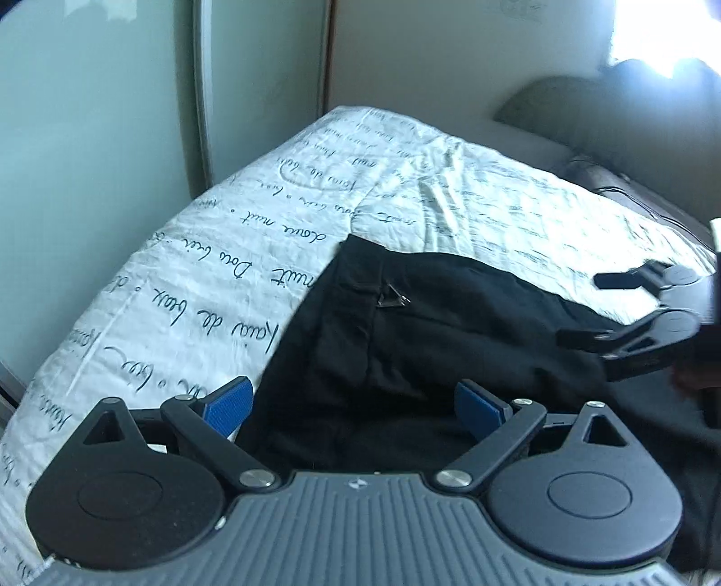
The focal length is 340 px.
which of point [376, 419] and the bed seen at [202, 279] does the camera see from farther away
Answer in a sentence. It's the bed seen at [202, 279].
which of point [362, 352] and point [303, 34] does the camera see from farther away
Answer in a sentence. It's point [303, 34].
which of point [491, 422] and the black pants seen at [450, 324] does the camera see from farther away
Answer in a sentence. It's the black pants seen at [450, 324].
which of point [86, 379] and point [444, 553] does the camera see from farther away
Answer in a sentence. It's point [86, 379].
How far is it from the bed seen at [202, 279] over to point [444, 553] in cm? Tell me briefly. Around 28.9 centimeters.
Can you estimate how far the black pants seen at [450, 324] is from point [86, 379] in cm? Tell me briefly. About 30.4 centimeters apart.
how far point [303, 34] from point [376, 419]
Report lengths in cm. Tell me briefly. Around 128.7 centimeters.
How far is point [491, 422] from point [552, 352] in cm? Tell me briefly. Straight line: 20.3 centimeters.
